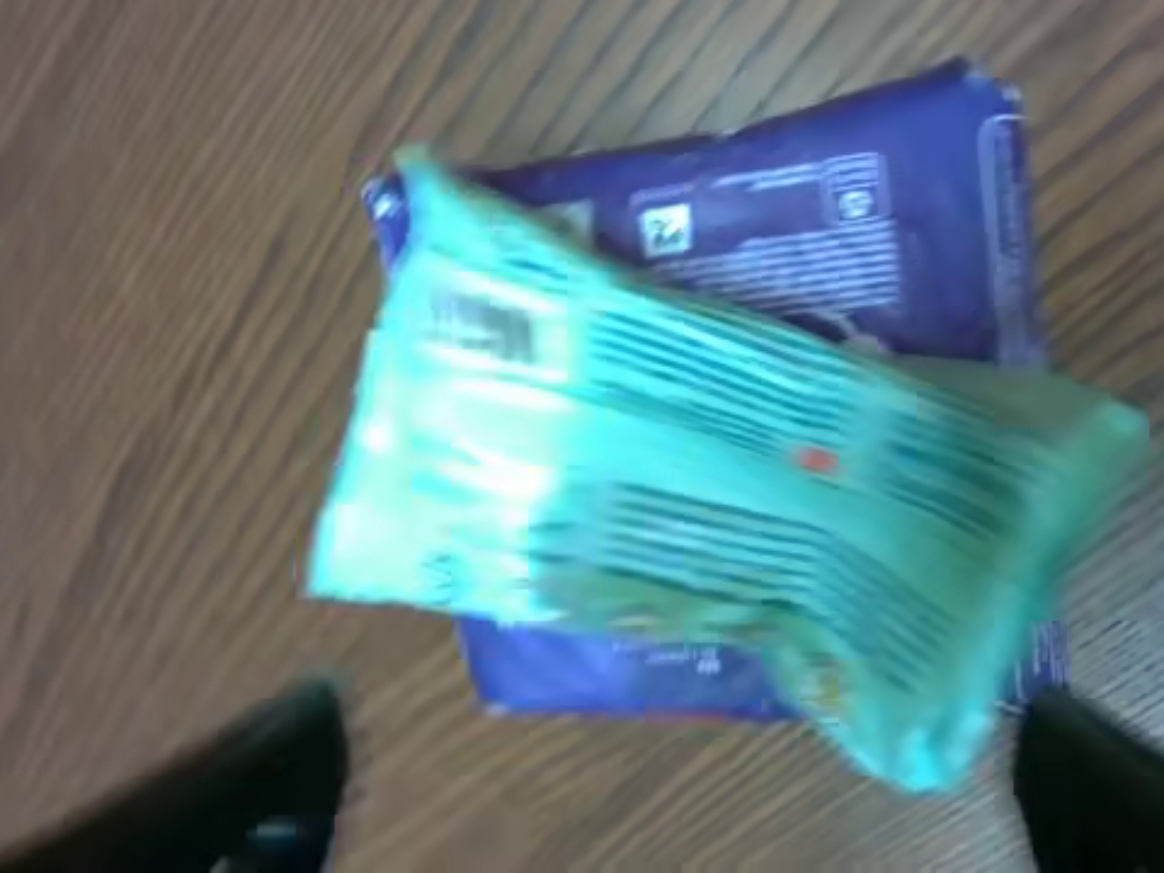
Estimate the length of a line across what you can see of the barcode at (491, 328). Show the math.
Real span ≈ 1.8 cm
Opposite edges: (433, 314), (534, 339)
Apparent span = √((534 − 433)² + (339 − 314)²) = 104 px
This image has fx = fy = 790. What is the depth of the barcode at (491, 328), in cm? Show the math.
Depth = focal length × real span ÷ apparent span = 790 × 1.8 ÷ 104 = 13.7 cm
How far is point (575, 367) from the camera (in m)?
0.134
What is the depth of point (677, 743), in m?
0.237
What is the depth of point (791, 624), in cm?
13.9
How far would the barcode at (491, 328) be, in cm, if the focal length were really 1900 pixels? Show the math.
Depth = focal length × real span ÷ apparent span = 1900 × 1.8 ÷ 104 = 32.9 cm
